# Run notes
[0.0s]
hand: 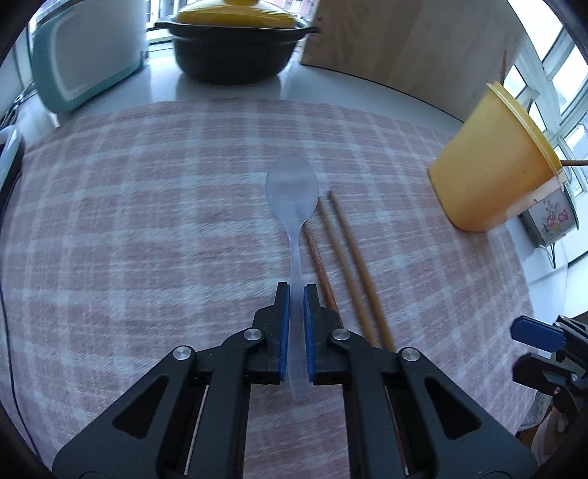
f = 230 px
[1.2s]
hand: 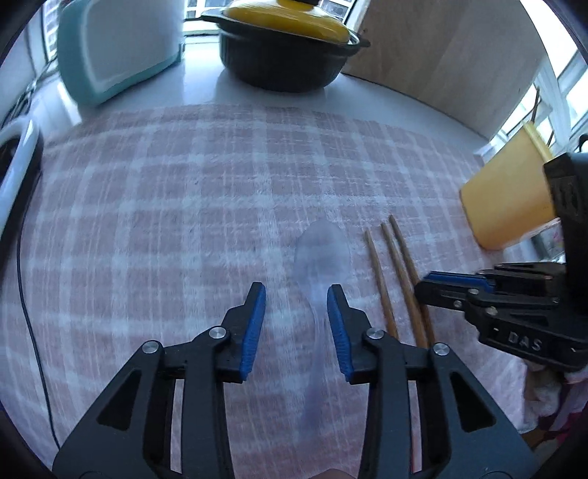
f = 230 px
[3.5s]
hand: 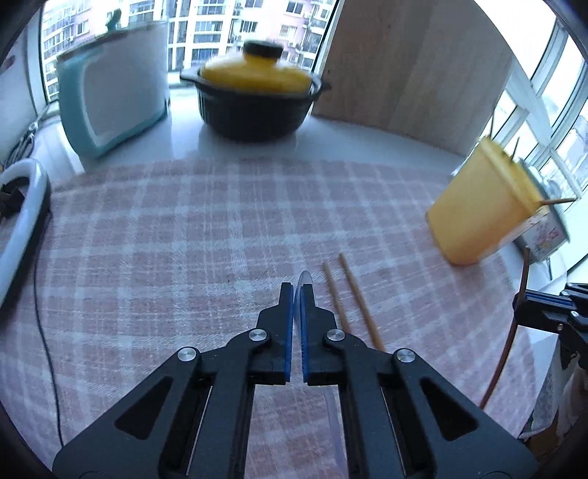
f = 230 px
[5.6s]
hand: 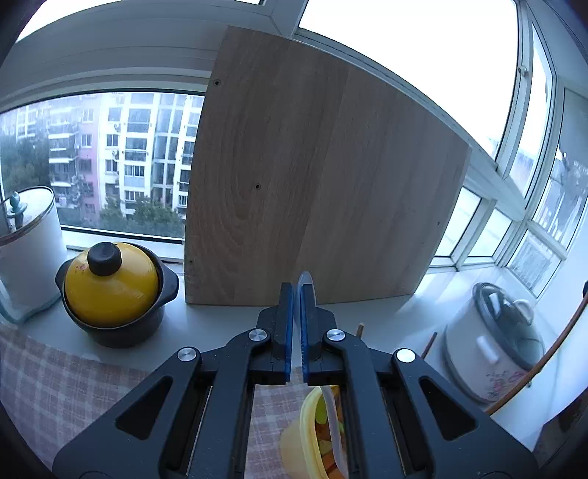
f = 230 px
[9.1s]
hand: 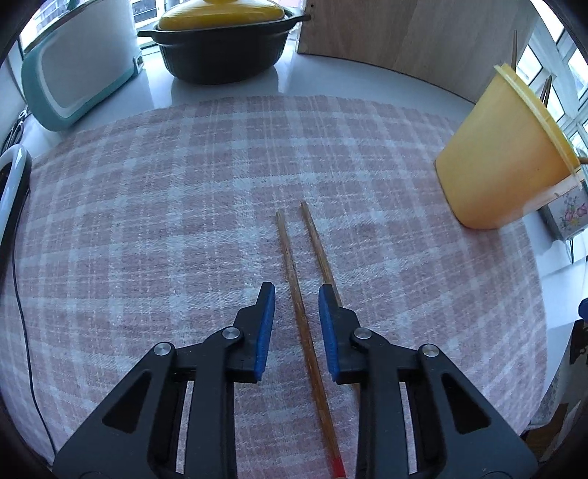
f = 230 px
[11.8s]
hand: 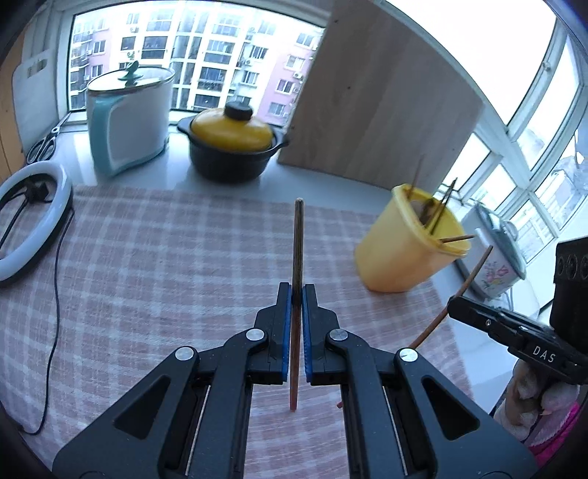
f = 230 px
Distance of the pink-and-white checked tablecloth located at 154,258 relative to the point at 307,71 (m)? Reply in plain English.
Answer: My estimate is 0.400 m.
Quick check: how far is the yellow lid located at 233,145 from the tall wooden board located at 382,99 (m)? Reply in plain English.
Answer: Best guess: 0.334 m.
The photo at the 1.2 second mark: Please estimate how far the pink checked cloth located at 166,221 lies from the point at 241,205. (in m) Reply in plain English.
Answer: About 0.051 m apart.
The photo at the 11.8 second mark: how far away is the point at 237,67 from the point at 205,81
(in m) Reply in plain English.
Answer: It comes to 0.083 m.
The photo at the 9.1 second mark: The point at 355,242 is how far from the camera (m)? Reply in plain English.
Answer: 0.153 m from the camera.
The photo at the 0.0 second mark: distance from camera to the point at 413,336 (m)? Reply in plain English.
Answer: 0.135 m, roughly.
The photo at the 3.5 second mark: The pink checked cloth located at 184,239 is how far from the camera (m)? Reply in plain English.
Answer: That's 0.173 m.
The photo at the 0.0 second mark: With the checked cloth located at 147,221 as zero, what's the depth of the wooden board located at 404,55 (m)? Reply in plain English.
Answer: Roughly 0.155 m.
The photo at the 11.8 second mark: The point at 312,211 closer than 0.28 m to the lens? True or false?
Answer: False
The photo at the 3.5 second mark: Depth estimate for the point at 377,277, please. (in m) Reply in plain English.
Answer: 0.202 m.
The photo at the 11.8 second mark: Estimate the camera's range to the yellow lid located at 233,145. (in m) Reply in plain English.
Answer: 0.316 m.
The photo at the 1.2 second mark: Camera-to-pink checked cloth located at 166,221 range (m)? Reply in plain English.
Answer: Maybe 0.126 m.
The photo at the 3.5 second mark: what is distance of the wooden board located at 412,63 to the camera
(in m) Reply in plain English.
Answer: It's 0.288 m away.
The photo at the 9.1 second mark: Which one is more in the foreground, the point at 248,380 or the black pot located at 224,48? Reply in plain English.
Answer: Should be the point at 248,380.
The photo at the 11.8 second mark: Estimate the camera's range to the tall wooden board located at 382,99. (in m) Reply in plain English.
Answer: I'd estimate 0.403 m.
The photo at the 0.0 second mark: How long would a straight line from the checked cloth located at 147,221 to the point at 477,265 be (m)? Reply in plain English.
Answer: ~0.309 m
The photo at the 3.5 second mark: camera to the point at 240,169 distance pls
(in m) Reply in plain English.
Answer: Somewhere near 0.231 m.
